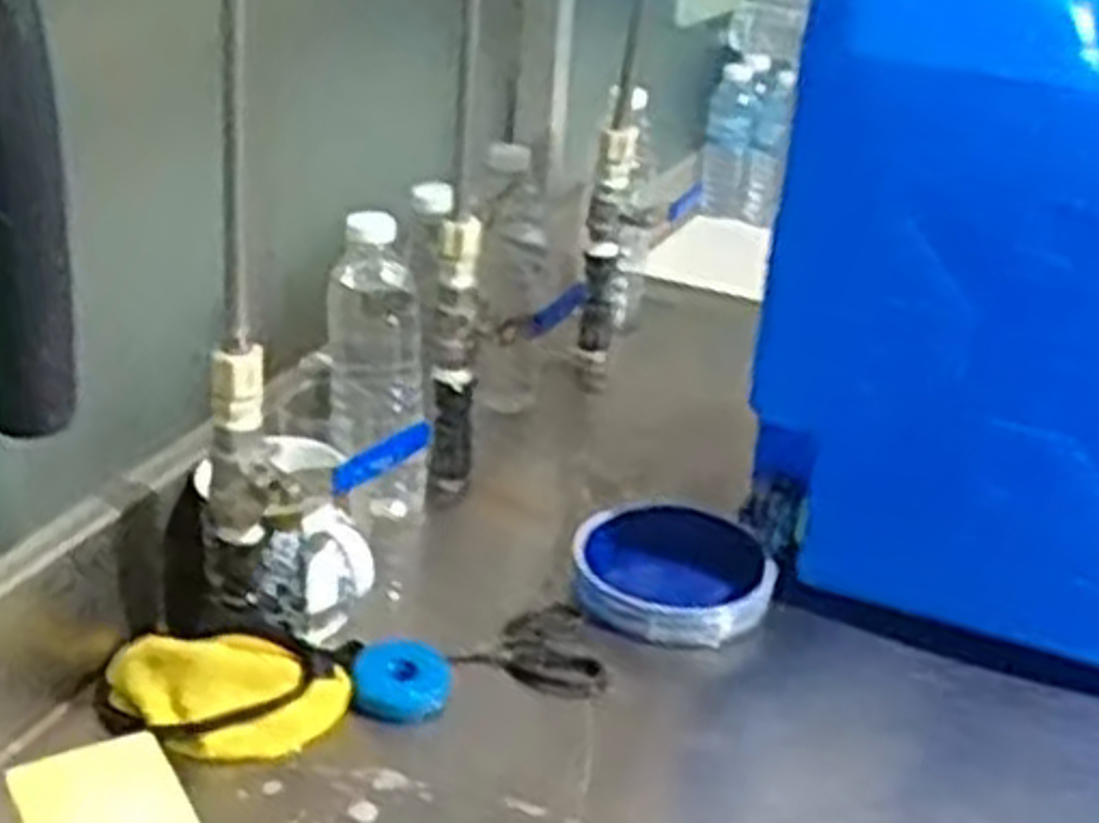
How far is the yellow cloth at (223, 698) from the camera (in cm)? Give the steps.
Edge pixels: (96, 696), (352, 696)
Actual size ≈ 14.0 cm
Size in pixels = 352 - 96 = 256 px
Focal length ≈ 1450 px
Depth = focal length × actual size / size in pixels = 1450 × 14.0 / 256 = 79.3 cm
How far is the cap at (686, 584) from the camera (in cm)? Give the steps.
Edge pixels: (572, 575), (778, 575)
Actual size ≈ 12.9 cm
Size in pixels = 778 - 572 = 206 px
Depth = focal length × actual size / size in pixels = 1450 × 12.9 / 206 = 90.8 cm
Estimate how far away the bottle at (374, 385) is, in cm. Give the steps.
Edge pixels: (372, 210), (380, 520)
Actual size ≈ 20.2 cm
Size in pixels = √((380 - 372)² + (520 - 210)²) = 310 px
Depth = focal length × actual size / size in pixels = 1450 × 20.2 / 310 = 94.5 cm
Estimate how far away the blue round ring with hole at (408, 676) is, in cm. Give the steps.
Edge pixels: (352, 681), (453, 681)
Actual size ≈ 5.7 cm
Size in pixels = 453 - 352 = 101 px
Depth = focal length × actual size / size in pixels = 1450 × 5.7 / 101 = 81.8 cm
